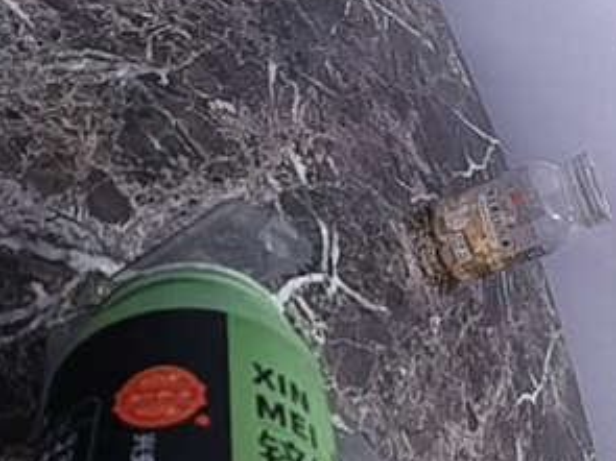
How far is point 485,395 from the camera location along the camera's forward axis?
39.1 centimetres

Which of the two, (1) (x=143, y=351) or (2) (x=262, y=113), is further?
(2) (x=262, y=113)

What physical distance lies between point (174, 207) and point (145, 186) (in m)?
0.013

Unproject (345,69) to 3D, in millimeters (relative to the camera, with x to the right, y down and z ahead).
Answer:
(21, -84, 375)

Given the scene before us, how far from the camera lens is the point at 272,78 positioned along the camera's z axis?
30.1cm

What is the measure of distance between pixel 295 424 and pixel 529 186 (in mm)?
309

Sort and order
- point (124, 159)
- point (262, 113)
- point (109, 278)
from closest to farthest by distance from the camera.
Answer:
1. point (109, 278)
2. point (124, 159)
3. point (262, 113)

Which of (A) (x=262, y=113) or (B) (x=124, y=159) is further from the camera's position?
(A) (x=262, y=113)

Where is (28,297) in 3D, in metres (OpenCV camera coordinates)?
(-0.065, 0.016, 0.157)

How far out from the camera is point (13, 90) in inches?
6.87

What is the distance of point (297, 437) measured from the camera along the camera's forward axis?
94mm

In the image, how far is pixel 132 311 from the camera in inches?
4.35

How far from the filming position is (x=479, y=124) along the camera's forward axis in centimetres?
59.3

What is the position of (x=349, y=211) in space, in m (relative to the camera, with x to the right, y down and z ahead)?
(0.018, -0.008, 0.317)

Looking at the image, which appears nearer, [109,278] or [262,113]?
[109,278]

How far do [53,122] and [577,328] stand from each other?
0.613 metres

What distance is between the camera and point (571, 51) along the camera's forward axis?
662 millimetres

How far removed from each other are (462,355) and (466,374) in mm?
10

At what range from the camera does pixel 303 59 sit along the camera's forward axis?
336 millimetres

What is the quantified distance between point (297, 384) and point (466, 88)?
0.540 meters

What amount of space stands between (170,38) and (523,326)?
1.171 feet

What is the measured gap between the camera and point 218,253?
225mm

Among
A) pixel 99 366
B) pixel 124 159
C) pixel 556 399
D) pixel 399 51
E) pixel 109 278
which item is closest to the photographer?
pixel 99 366
